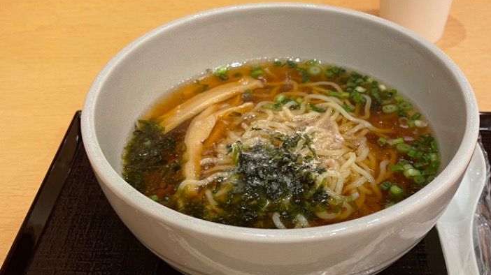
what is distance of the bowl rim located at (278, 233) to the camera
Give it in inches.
11 inches
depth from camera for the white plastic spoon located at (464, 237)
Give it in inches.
14 inches
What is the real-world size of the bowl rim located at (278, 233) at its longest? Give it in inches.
6 inches
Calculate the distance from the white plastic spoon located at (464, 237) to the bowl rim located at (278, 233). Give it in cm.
12 centimetres
